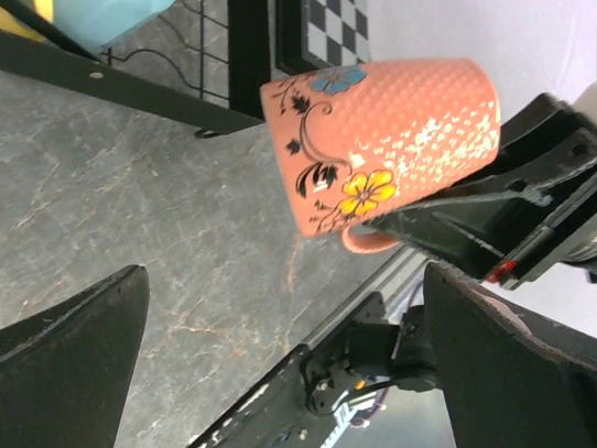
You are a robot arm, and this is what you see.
Compared with the jaws, the blue flower located at (335, 79) is off to the right.
The camera sees the mug located at (383, 127) at a depth of 8.2 inches.
In the pointing direction, the distance still to close between the jaws and the blue flower located at (335, 79) is 4.2 inches.
